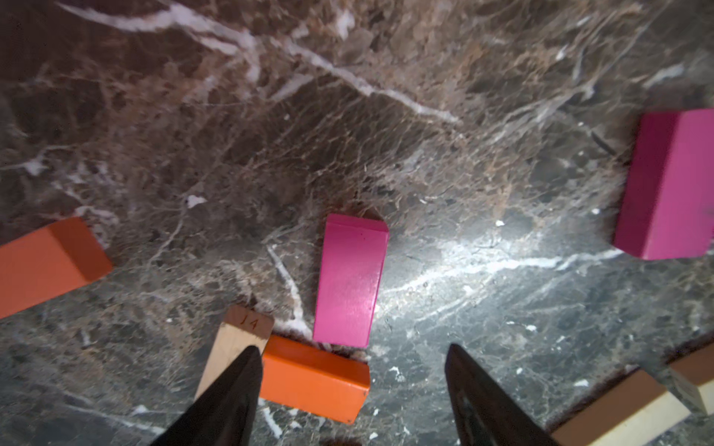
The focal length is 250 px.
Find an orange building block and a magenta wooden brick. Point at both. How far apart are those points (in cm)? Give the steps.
Orange building block: pixel (313, 381), depth ≈ 13.5 cm
Magenta wooden brick: pixel (355, 237), depth ≈ 11.2 cm
Gap in the image plane ≈ 7.8 cm
Depth gap = 13.5 - 11.2 = 2.3 cm
Total distance = sqrt(gap in the image plane^2 + depth gap^2) = sqrt(7.8^2 + 2.3^2) = 8.1 cm
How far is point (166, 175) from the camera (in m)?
0.119
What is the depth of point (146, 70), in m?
0.107
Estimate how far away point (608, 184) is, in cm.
11.9
